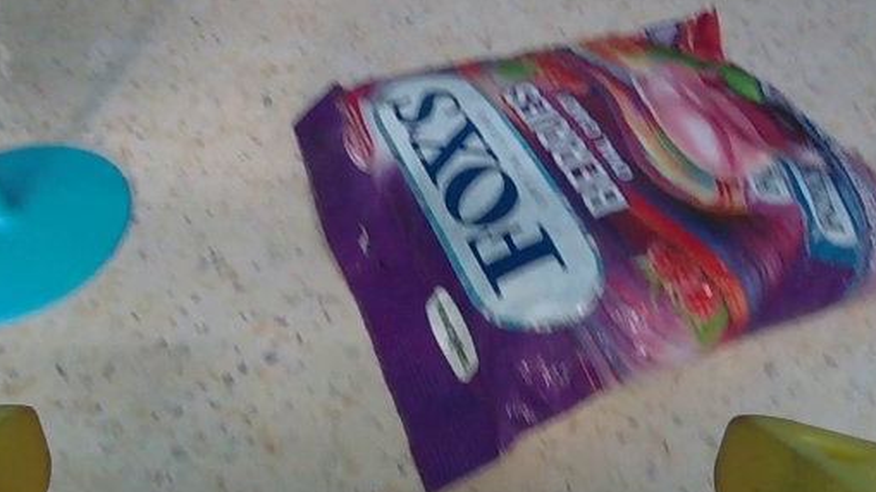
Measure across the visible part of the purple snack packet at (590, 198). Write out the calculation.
True span ≈ 14.7 cm
Endpoints: (358, 301), (794, 109)
Apparent span = √((794 − 358)² + (301 − 109)²) = 476 px
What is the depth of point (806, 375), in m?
0.175
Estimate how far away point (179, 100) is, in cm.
25.7
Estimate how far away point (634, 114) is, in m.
0.197
